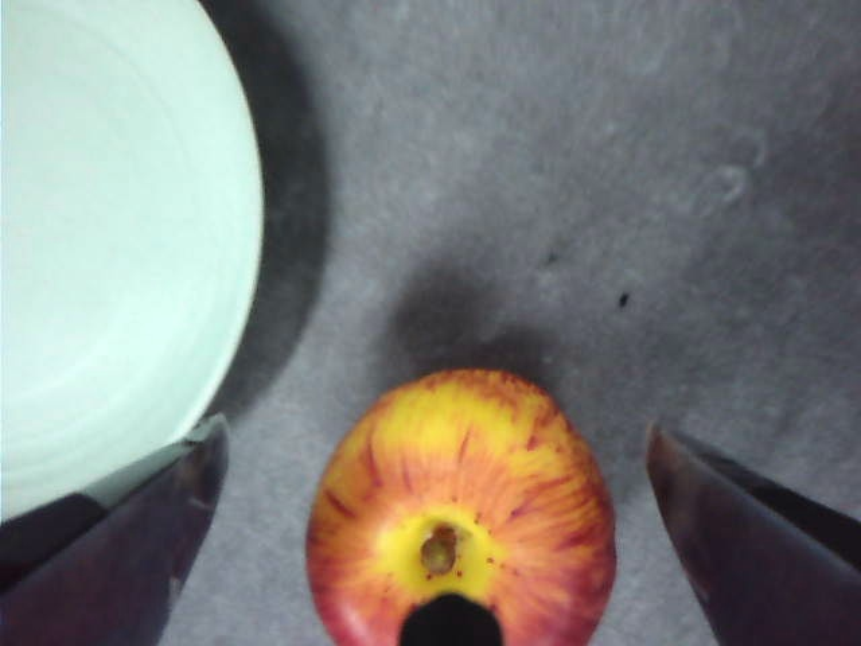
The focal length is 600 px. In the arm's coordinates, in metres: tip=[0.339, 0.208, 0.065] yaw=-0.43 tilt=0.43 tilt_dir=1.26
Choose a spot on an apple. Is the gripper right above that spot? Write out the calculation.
Apple: pixel (464, 490)
Going straight down, the gripper lands at: (440, 438)
Offset right in the image: about 0.006 m
Offset up in the image: about -0.008 m
Image right, in the arm's axes = (cos(yaw), sin(yaw)) = (cos(-0.43), sin(-0.43)) = (0.909, -0.417)
Image up, in the arm's axes = (-sin(yaw), cos(yaw)) = (0.417, 0.909)
Move = offset right * image right + offset up * image up = 0.006 * (0.909, -0.417) + (-0.008) * (0.417, 0.909) = (0.002, -0.010) m
Goal = tip + move = (0.339, 0.208) + (0.002, -0.010) = (0.341, 0.198) m
Length of the move = sqrt(0.002^2 + (-0.010)^2) = 0.010 m
Lined up (within 0.02 m)? 0.010 < 0.02, so yes
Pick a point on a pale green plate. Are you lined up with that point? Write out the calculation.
Pale green plate: pixel (132, 211)
Going straight down, the gripper lands at: (440, 438)
Offset right in the image: about -0.097 m
Offset up in the image: about 0.061 m
Image right, in the arm's axes = (cos(yaw), sin(yaw)) = (cos(-0.43), sin(-0.43)) = (0.909, -0.417)
Image up, in the arm's axes = (-sin(yaw), cos(yaw)) = (0.417, 0.909)
Move = offset right * image right + offset up * image up = -0.097 * (0.909, -0.417) + 0.061 * (0.417, 0.909) = (-0.063, 0.096) m
Goal = tip + move = (0.339, 0.208) + (-0.063, 0.096) = (0.276, 0.304) m
Length of the move = sqrt((-0.063)^2 + 0.096^2) = 0.115 m
Lined up (within 0.02 m)? 0.115 >= 0.02, so no
